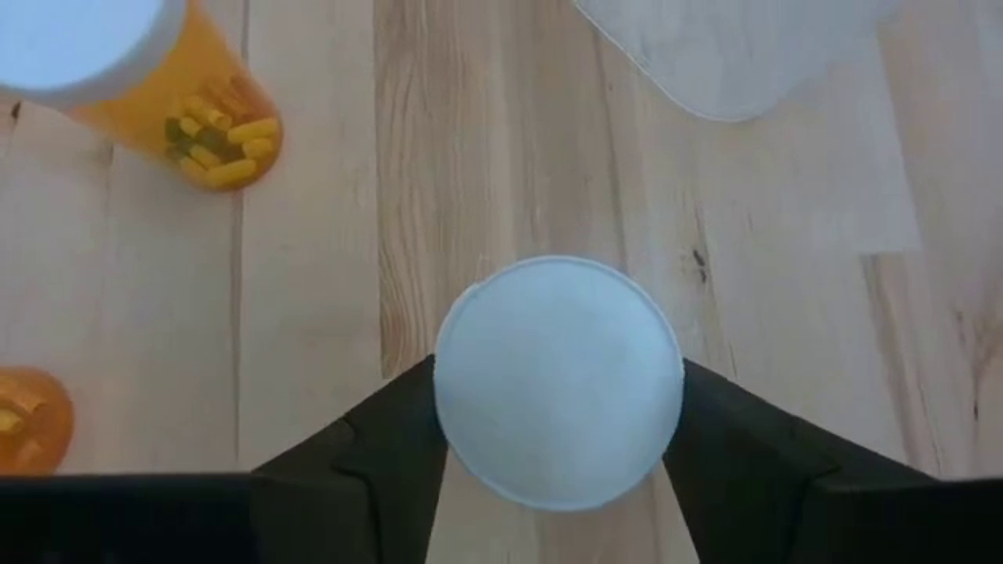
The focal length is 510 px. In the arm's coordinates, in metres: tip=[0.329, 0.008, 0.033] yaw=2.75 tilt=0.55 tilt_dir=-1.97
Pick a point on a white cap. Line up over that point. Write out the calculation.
White cap: at (558, 359)
Going straight down, the gripper lands at: (552, 370)
Offset right in the picture ≈ -0.001 m
Offset up in the picture ≈ 0.002 m
Picture right, in the arm's axes = (cos(yaw), sin(yaw)) = (cos(2.75), sin(2.75)) = (-0.924, 0.382)
Picture up, in the arm's axes = (-sin(yaw), cos(yaw)) = (-0.382, -0.924)
Move = offset right · picture right + offset up · picture up = -0.001 · (-0.924, 0.382) + 0.002 · (-0.382, -0.924) = (0.000, -0.002) m
New position = tip + move = (0.329, 0.008) + (0.000, -0.002) = (0.329, 0.006) m
Length of the move = √(0.000² + (-0.002)²) = 0.002 m
Lined up before the move (within 0.02 m)? 0.002 < 0.02, so yes
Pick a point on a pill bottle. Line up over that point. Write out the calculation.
Pill bottle: at (127, 63)
Going straight down, the gripper lands at: (552, 370)
Offset right in the picture ≈ -0.087 m
Offset up in the picture ≈ 0.061 m
Picture right, in the arm's axes = (cos(yaw), sin(yaw)) = (cos(2.75), sin(2.75)) = (-0.924, 0.382)
Picture up, in the arm's axes = (-sin(yaw), cos(yaw)) = (-0.382, -0.924)
Move = offset right · picture right + offset up · picture up = -0.087 · (-0.924, 0.382) + 0.061 · (-0.382, -0.924) = (0.057, -0.090) m
New position = tip + move = (0.329, 0.008) + (0.057, -0.090) = (0.386, -0.082) m
Length of the move = √(0.057² + (-0.090)²) = 0.107 m
Lined up before the move (within 0.02 m)? 0.107 ≥ 0.02, so no
